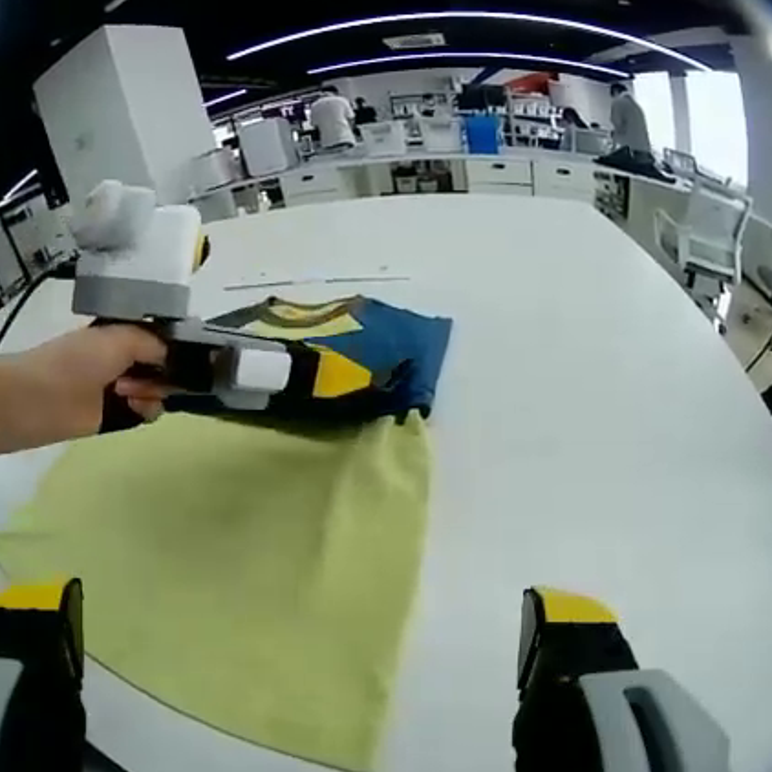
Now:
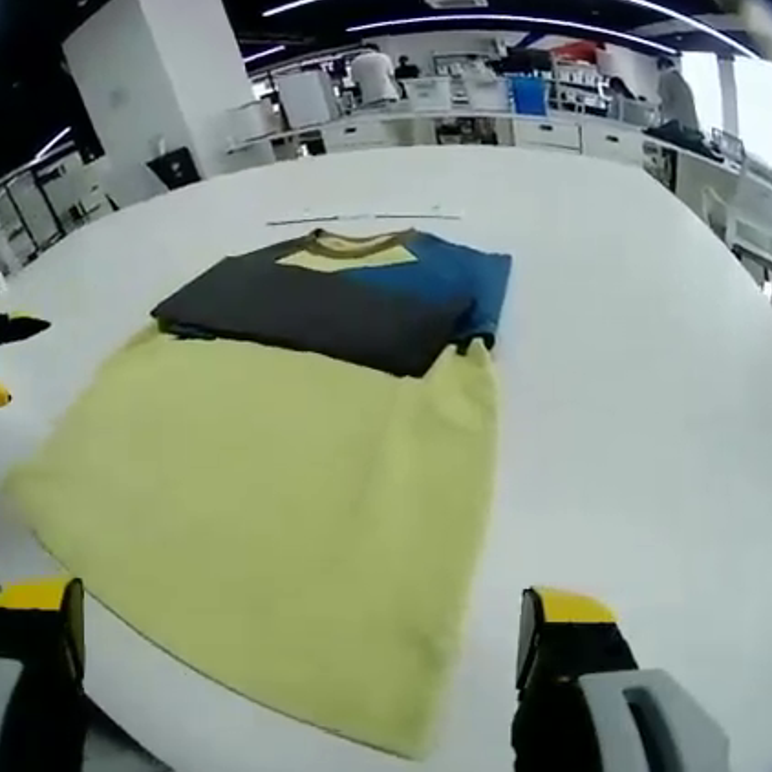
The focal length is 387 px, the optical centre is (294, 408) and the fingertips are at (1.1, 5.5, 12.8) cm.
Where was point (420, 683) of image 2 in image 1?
[365, 712]
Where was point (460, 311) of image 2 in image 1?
[399, 381]
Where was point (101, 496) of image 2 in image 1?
[83, 558]
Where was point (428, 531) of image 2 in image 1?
[369, 583]
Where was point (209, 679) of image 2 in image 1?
[183, 714]
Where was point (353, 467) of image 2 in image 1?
[304, 529]
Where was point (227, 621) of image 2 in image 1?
[196, 664]
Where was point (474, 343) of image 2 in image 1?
[411, 413]
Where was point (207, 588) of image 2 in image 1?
[178, 636]
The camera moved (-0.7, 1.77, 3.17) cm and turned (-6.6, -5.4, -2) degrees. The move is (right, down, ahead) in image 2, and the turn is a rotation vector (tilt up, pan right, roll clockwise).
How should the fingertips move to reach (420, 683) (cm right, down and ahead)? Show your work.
In image 1: (365, 712)
Lens distortion: too large to triangulate
Estimated depth ≈ 12.1 cm
Right of the camera ≈ 5.0 cm
Down from the camera ≈ 11.1 cm
Offset = (right, down, depth) - fingertips = (5.0, 11.1, 12.1) - (1.1, 5.5, 12.8) = (3.9, 5.6, -0.7) cm
Would the fingertips close on that exact spot? no
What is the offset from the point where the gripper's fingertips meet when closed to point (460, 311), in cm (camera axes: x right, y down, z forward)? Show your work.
In image 1: (399, 381)
Lens distortion: too large to triangulate
Estimated depth ≈ 26.5 cm
Right of the camera ≈ 12.4 cm
Down from the camera ≈ -7.2 cm
Offset = (right, down, depth) - fingertips = (12.4, -7.2, 26.5) - (1.1, 5.5, 12.8) = (11.3, -12.7, 13.7) cm
Would the fingertips close on that exact spot? no
